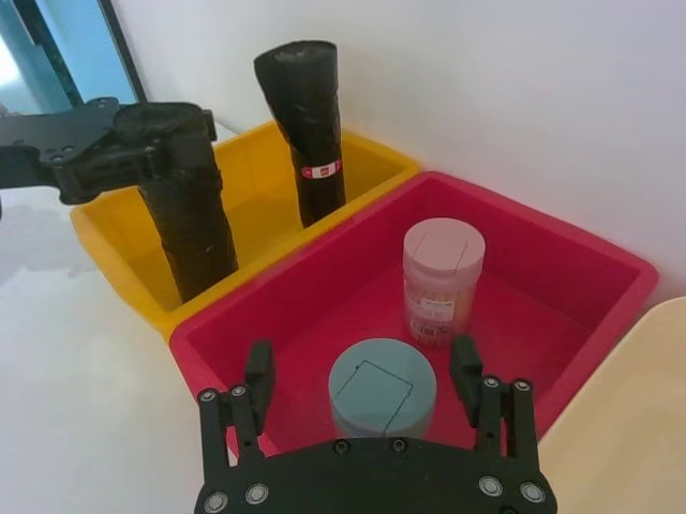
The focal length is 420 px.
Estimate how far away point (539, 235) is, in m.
0.288
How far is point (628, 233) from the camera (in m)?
0.262
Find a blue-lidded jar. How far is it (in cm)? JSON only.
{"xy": [382, 392], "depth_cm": 18.5}
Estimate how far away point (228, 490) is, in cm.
10.0
